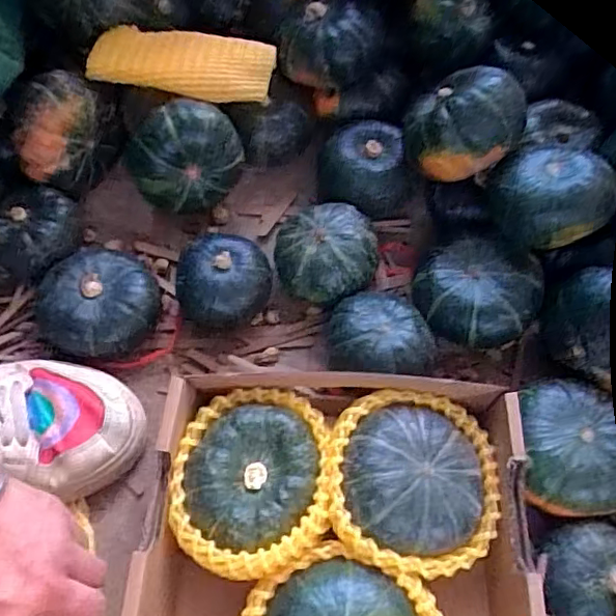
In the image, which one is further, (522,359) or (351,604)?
(522,359)

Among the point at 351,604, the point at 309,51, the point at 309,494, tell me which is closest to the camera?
the point at 351,604

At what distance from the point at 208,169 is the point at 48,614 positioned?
12.61 inches

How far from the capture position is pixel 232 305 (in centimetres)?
43.5

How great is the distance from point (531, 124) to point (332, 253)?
0.209 meters

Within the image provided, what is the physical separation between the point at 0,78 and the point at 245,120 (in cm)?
18.0

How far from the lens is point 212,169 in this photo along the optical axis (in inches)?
18.39

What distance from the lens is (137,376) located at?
0.443 metres

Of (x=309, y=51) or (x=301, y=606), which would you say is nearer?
(x=301, y=606)

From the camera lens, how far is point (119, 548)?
39.9 centimetres

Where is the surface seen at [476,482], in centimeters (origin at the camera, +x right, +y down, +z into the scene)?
(10.5, 10.9, 36.5)

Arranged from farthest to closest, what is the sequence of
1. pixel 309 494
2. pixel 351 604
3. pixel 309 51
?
pixel 309 51
pixel 309 494
pixel 351 604

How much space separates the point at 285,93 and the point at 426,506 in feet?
1.112

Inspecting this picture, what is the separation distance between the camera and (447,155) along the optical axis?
41.8 cm

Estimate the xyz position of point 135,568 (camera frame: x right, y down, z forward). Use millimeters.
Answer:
(-97, 146, 328)

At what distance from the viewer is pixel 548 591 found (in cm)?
35.9

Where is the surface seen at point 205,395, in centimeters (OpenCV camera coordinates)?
(-6.9, 5.9, 39.3)

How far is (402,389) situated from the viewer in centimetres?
38.6

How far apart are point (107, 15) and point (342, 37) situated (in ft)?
0.642

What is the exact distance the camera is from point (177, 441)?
0.372 meters

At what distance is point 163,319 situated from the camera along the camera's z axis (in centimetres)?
46.6

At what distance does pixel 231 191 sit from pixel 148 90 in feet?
0.344

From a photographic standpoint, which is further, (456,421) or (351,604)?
(456,421)
